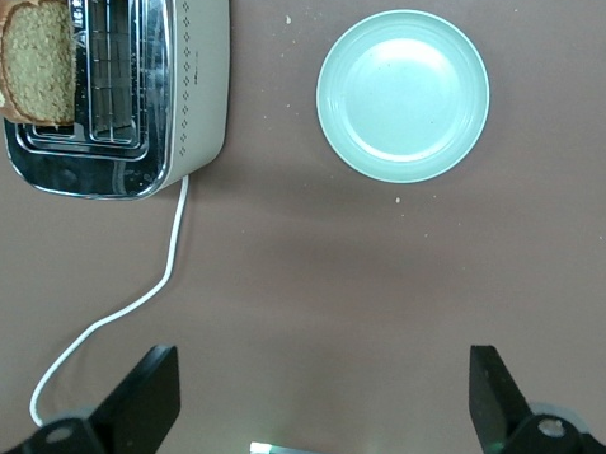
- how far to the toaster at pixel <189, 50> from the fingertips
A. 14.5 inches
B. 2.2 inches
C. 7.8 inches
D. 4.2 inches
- A.
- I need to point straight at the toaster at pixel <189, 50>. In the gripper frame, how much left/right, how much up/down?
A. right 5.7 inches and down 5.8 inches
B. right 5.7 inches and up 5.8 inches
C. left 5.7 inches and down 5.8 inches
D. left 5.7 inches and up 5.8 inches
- D.
